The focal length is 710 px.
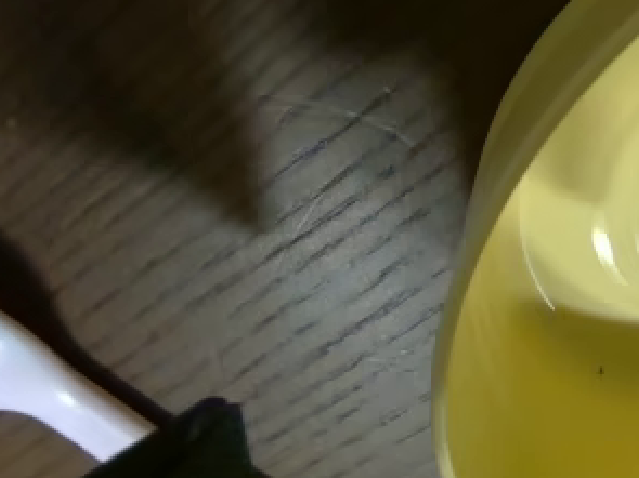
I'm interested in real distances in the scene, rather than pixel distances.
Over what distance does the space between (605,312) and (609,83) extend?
1.73 inches

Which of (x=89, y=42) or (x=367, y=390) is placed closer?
(x=89, y=42)

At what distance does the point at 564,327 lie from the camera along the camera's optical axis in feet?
0.405

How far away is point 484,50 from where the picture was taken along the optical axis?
10.2 cm

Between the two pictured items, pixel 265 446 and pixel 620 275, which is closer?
pixel 620 275

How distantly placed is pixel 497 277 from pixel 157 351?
0.063 metres

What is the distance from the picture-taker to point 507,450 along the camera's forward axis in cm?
10.2

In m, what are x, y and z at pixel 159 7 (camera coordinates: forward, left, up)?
(0.102, 0.022, 0.032)

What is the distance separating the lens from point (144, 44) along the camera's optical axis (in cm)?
10.5

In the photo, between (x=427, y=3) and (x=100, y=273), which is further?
(x=100, y=273)

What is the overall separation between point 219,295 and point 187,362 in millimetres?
17

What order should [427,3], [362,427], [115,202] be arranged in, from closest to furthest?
1. [427,3]
2. [115,202]
3. [362,427]

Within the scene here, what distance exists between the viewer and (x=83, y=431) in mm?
140

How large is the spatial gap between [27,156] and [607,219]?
0.092 m

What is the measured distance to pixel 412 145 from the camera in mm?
111

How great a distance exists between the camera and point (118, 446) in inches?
5.59

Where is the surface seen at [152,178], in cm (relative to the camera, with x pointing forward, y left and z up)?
(11.7, 2.5, 1.0)

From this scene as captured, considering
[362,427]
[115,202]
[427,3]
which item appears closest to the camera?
[427,3]

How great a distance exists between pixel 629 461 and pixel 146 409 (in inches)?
3.53

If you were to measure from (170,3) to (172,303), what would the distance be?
5.2 centimetres

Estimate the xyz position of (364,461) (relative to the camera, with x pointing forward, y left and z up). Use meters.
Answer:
(0.149, -0.010, -0.046)

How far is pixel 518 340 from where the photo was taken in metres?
0.117

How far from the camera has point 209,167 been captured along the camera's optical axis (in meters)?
0.115
